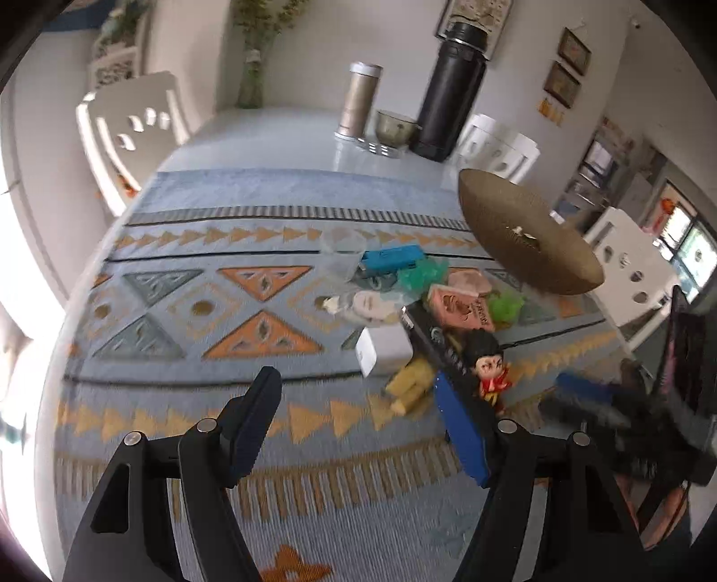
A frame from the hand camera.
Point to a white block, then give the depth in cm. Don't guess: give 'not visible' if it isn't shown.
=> <381, 352>, 17.0 centimetres
